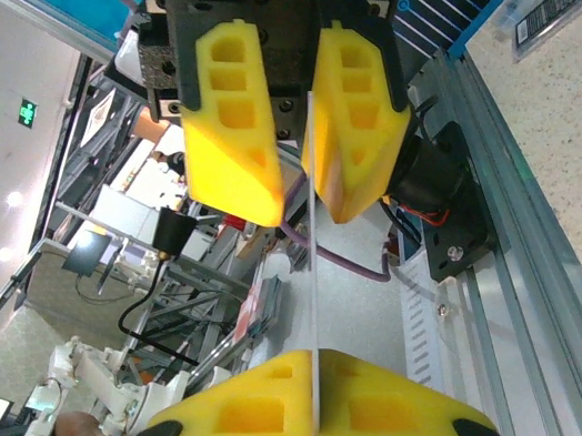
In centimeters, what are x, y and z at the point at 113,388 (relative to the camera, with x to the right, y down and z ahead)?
(-36.3, 35.1, 90.8)

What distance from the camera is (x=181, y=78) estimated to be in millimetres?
126

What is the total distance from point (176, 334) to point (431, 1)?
3542 mm

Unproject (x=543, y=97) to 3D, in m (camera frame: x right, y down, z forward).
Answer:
(0.228, -0.110, 0.379)

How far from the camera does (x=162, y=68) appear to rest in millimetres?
170

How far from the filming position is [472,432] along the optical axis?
59 mm

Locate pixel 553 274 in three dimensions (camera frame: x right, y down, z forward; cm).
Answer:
(17.9, 3.9, 28.8)

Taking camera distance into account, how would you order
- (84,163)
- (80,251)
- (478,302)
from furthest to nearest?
(84,163), (80,251), (478,302)

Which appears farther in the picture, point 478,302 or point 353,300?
point 353,300

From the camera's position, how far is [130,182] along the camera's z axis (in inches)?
182.43

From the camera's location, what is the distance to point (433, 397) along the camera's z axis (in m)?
0.07

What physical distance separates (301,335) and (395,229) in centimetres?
20.9

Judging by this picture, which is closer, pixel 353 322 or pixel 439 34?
pixel 353 322

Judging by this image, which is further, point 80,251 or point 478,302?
point 80,251

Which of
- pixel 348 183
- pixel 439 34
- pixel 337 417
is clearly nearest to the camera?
pixel 337 417

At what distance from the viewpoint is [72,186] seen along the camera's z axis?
4754 mm

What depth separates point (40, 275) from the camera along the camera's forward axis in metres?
3.31

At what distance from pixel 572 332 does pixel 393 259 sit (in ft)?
0.78

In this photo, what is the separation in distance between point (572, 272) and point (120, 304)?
11.711ft

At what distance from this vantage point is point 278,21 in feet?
0.52

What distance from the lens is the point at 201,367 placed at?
896mm

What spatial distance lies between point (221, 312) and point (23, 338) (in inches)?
64.99
